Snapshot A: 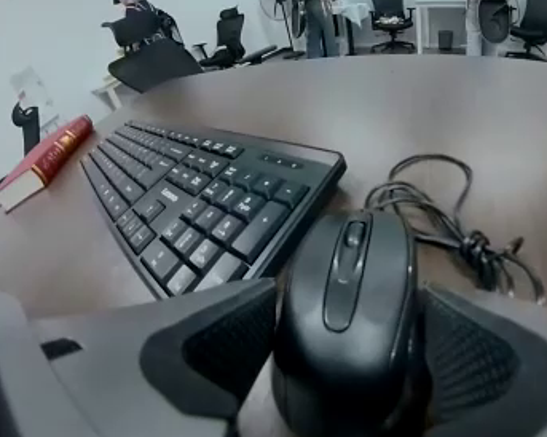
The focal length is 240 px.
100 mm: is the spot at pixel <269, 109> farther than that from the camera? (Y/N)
Y
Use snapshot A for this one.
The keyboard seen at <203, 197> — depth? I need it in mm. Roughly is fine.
194
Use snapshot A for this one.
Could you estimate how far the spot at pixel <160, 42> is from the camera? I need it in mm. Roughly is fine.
1240
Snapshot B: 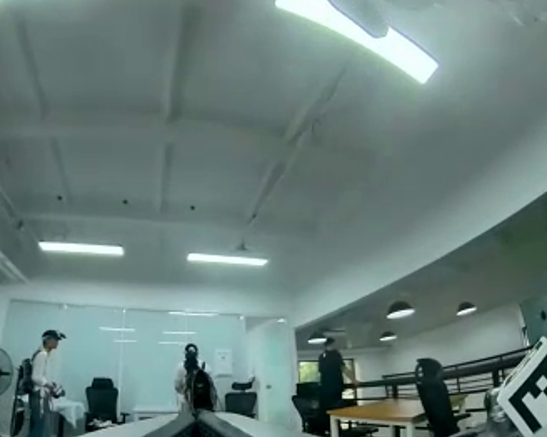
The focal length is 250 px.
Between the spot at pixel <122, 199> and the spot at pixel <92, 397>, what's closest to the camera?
spot at pixel <92, 397>
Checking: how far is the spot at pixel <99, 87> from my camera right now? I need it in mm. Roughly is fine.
2404
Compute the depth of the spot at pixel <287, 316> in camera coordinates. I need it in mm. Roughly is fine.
5307
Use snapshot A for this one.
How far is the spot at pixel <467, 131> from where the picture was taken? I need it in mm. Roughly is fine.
165
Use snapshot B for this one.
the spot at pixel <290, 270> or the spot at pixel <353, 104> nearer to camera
spot at pixel <353, 104>
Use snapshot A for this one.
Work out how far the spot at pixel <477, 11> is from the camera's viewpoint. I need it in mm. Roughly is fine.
1168
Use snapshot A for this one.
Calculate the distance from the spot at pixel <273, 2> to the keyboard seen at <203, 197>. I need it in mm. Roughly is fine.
4983
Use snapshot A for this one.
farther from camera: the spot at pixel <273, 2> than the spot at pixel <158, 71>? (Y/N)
Y
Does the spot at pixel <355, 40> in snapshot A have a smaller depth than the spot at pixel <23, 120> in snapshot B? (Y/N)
N
